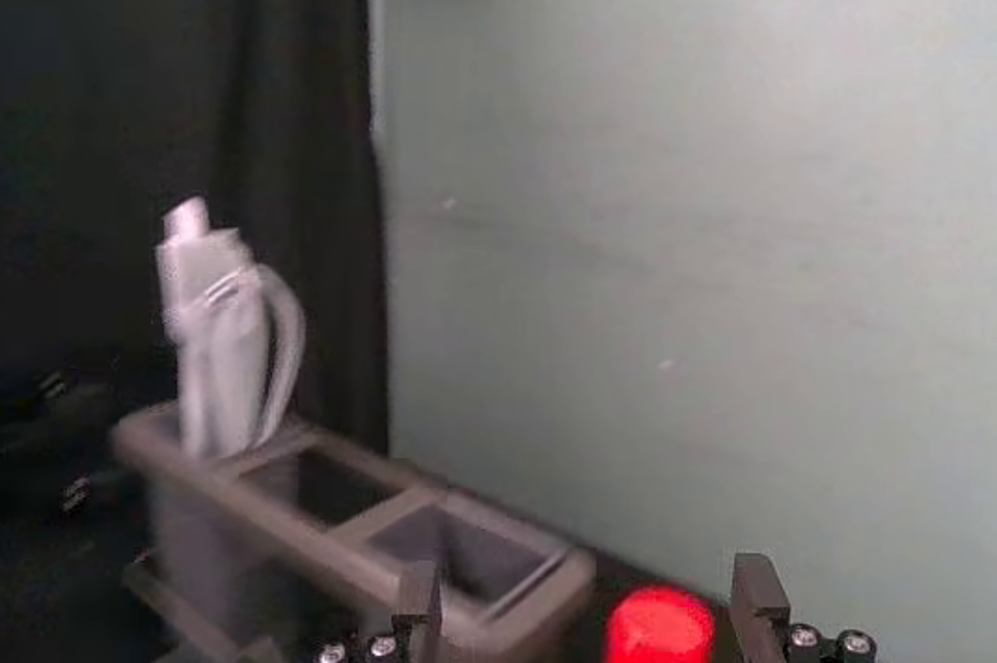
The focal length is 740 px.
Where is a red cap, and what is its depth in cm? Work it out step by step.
Location: (656, 656)
Endpoints: (609, 644), (708, 662)
Size in the image = √((708 - 609)² + (662 - 644)²) = 101 px
Real size ≈ 2.9 cm
Depth = focal length × real size / size in the image = 740 × 2.9 / 101 = 21.2 cm
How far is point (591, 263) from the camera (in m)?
0.84
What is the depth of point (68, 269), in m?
0.82
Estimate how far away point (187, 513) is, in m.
0.34
